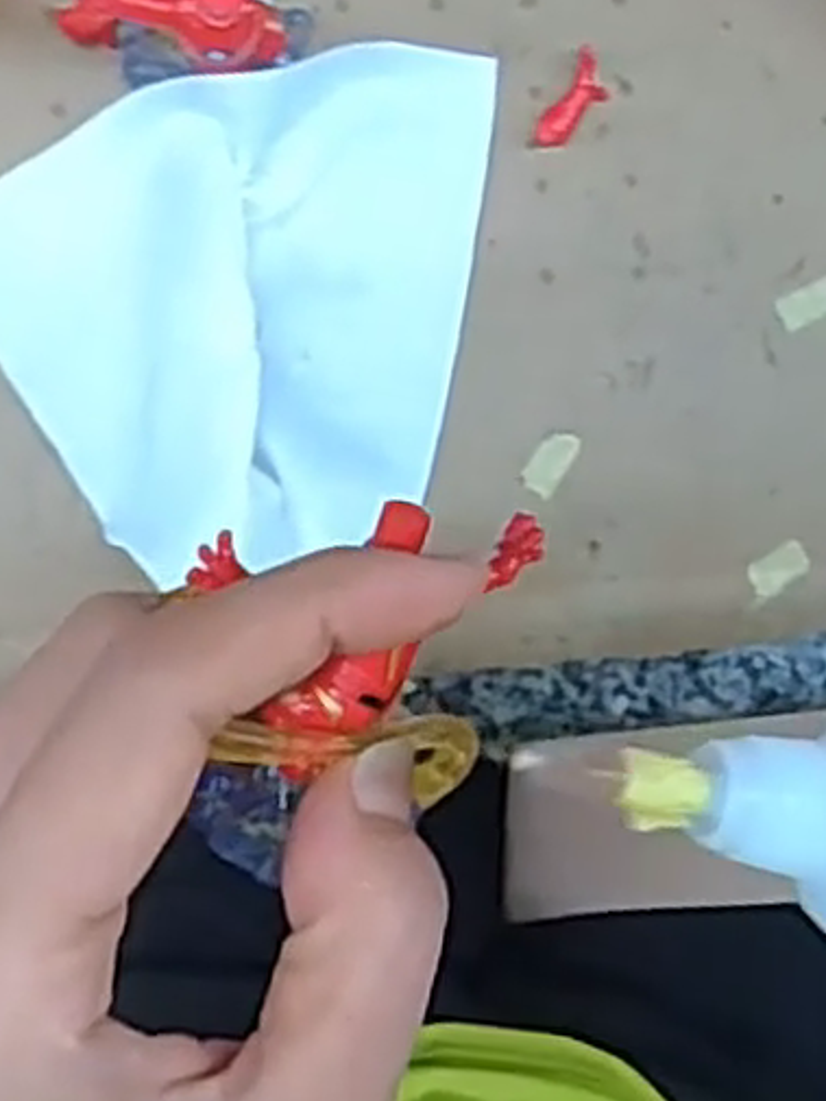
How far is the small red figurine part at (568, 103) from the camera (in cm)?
32.2
